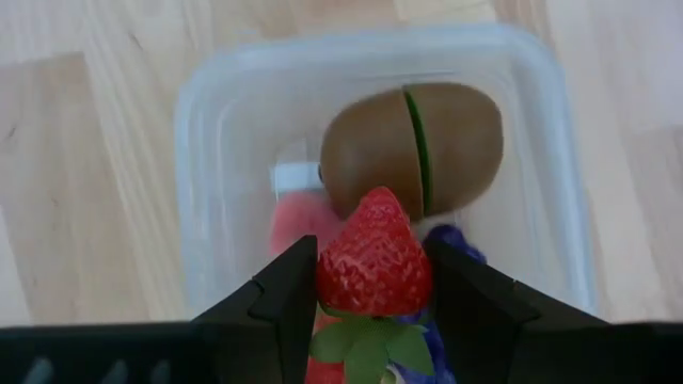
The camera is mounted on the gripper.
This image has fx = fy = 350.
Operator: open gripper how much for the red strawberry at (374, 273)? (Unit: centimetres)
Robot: 2.6
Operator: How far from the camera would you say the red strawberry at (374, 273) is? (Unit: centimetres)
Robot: 8.4
